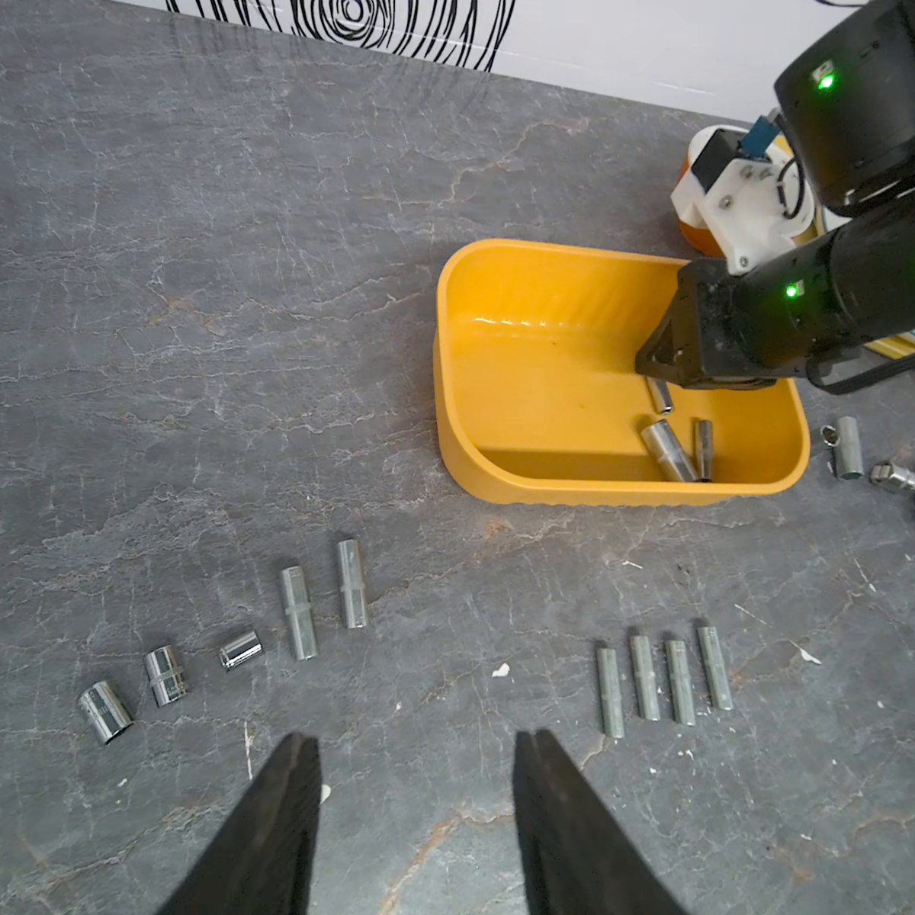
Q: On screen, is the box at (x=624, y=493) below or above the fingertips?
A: above
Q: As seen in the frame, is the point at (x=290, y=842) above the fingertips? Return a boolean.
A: false
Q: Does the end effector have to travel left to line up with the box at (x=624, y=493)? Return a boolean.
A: false
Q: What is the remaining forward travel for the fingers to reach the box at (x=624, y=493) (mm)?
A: 199 mm
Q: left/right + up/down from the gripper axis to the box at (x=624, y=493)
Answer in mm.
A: right by 123 mm and down by 63 mm
